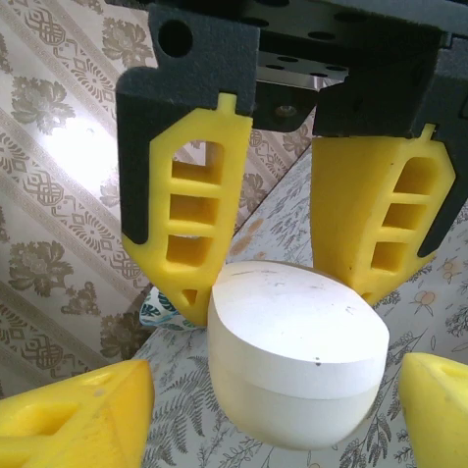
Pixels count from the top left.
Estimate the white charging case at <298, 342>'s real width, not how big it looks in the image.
1.5 inches
